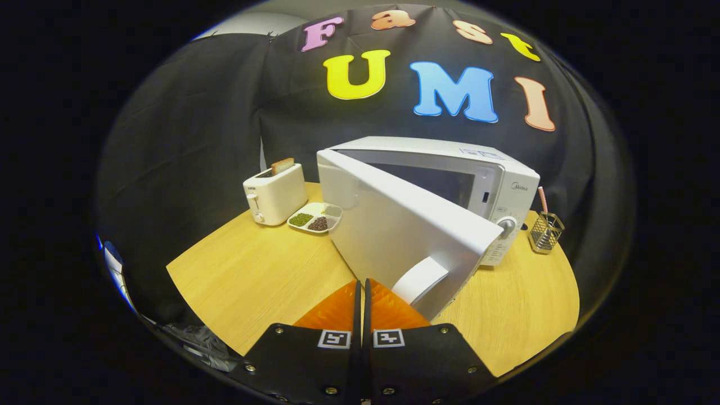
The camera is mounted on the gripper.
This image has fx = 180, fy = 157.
In this picture, how far from the camera is the half-open microwave door seen at (405, 225)?
Answer:
about 147 millimetres
Tell me how much more distant the toaster seen at (275, 193) is than the spot at (484, 296).
Answer:
about 234 millimetres
Is it the divided food tray seen at (313, 215) or the spot at (369, 257) that's closer to the camera?
Answer:
the spot at (369, 257)
Tell me how far into the scene the spot at (475, 298) sits, measured from the camera.
Answer:
about 256 millimetres
What is the distance between the camera and the spot at (307, 234)?
Answer:
about 482 millimetres
In terms of depth, which comes first from the camera: the spot at (436, 233) or the spot at (473, 113)?
Answer:
the spot at (436, 233)
dist the half-open microwave door seen at (405, 225) to the divided food tray seen at (313, 215)?
Answer:
about 460 millimetres
Estimate the real-world distance between the spot at (484, 296) and the toaster seen at (275, 193).
Answer:
about 586 millimetres
